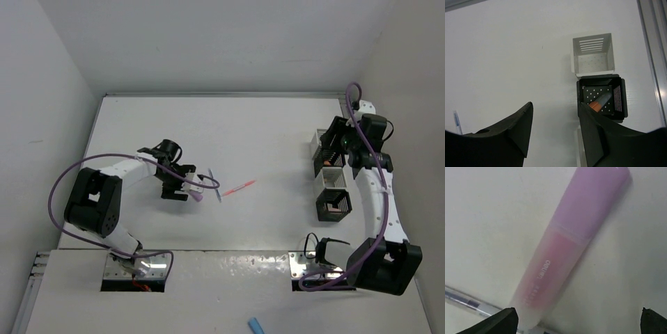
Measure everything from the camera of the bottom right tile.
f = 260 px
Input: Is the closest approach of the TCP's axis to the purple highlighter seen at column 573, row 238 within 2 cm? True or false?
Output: false
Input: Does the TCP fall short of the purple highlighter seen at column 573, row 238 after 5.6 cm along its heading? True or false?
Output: false
